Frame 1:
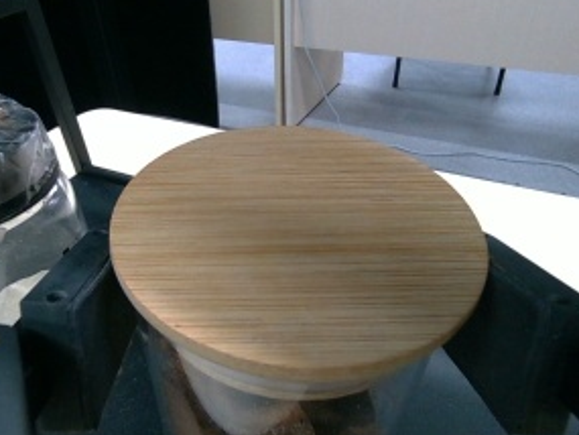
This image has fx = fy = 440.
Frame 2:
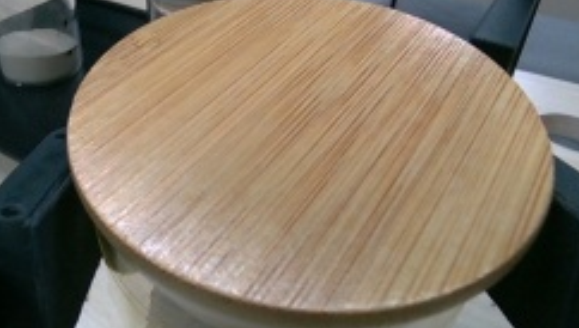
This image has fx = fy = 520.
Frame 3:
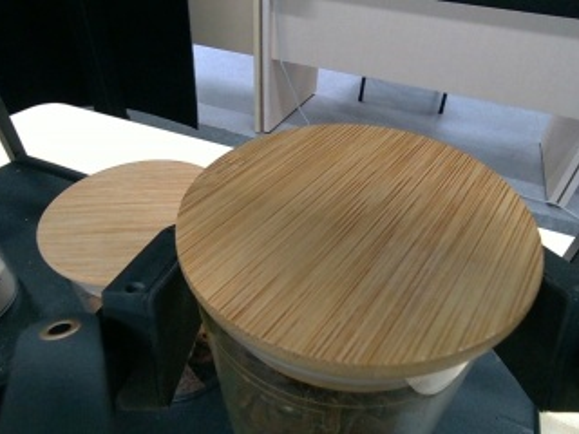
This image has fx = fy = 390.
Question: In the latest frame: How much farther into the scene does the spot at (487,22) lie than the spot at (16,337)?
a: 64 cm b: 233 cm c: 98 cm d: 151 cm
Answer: c

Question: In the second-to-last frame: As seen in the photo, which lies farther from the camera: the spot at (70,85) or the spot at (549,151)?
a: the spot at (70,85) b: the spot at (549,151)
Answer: a

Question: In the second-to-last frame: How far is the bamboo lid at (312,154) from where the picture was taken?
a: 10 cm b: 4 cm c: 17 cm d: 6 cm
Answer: d

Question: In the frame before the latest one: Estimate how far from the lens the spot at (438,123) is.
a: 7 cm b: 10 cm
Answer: a

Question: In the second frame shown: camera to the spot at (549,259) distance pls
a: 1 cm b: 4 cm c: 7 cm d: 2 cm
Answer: c

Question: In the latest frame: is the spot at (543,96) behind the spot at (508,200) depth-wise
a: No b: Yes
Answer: b

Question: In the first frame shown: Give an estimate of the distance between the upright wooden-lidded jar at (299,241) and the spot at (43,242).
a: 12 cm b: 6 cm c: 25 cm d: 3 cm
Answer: a

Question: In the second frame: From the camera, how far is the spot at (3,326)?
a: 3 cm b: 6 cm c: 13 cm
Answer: b

